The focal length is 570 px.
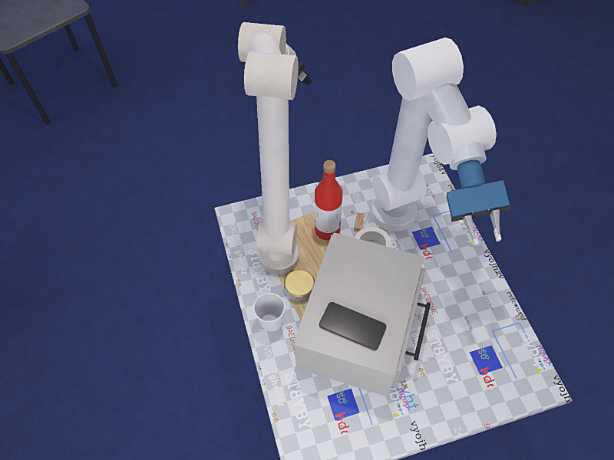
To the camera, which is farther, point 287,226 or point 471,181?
point 287,226

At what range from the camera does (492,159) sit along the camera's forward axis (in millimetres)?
2630

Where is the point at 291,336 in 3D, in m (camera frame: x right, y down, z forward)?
(-0.042, 0.281, 1.511)

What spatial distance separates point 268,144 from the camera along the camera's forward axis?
1.276 meters

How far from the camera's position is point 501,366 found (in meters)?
1.460

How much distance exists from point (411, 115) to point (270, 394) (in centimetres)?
76.1

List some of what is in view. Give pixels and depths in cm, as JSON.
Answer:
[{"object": "phone", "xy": [353, 326], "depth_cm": 134.1}, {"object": "bottle", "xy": [328, 203], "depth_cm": 151.3}, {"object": "can", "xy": [298, 285], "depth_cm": 155.1}, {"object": "cup", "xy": [269, 311], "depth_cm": 154.1}]

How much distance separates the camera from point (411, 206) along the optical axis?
168.9 centimetres

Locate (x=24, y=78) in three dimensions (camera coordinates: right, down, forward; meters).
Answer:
(-1.256, -0.673, 2.539)

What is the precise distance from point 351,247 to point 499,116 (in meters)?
1.656

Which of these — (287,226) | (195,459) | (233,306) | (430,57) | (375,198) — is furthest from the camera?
(233,306)

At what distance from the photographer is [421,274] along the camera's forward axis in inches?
56.71

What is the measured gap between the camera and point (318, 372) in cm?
143.6

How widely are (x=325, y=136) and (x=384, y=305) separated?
1488 millimetres

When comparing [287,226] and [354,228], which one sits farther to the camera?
[354,228]

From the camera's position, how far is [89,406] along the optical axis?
6.700 feet

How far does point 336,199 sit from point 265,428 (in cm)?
93.8

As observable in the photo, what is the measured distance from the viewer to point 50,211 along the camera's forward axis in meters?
2.506
